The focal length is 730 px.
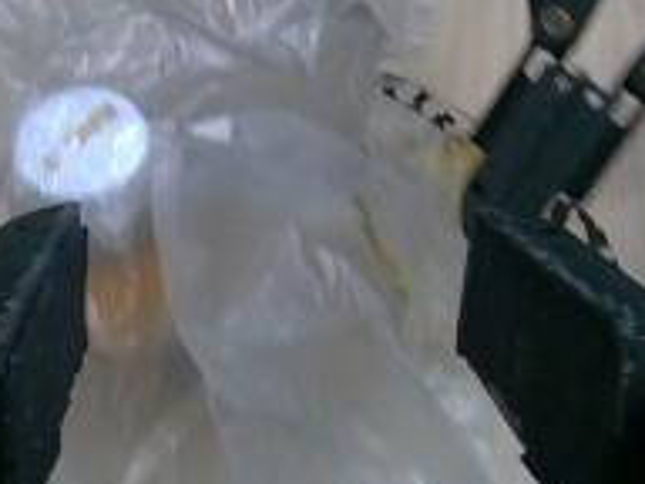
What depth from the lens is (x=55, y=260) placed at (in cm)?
8.3

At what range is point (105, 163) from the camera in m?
0.151

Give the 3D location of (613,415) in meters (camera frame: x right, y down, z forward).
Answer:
(0.028, 0.017, 0.077)

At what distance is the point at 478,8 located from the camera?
1.329 ft

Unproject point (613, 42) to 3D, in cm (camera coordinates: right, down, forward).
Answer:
(15.0, -10.5, 40.4)

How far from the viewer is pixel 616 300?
3.13 inches

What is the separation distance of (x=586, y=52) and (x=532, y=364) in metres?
0.347

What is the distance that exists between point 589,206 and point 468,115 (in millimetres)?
69

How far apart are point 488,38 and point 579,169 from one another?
0.251 metres

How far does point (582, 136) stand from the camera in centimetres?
16.2

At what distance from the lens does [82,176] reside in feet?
0.490

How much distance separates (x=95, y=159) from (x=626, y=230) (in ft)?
0.887

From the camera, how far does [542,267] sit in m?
0.088

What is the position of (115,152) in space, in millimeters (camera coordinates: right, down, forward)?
(-45, -19, 153)

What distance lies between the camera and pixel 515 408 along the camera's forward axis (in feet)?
0.306

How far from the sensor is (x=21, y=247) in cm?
8.3
